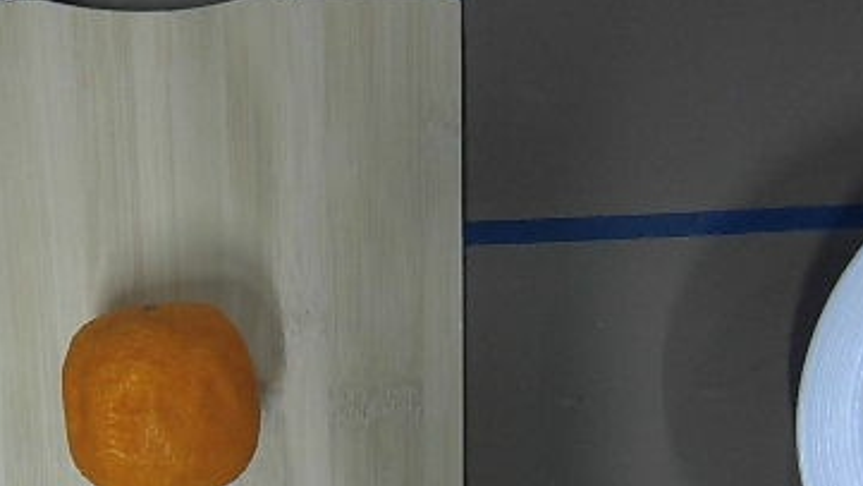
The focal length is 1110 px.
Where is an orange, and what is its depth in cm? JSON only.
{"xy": [163, 403], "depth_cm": 37.9}
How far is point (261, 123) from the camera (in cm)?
42.9
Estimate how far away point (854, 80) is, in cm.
45.0
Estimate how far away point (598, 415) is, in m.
0.47
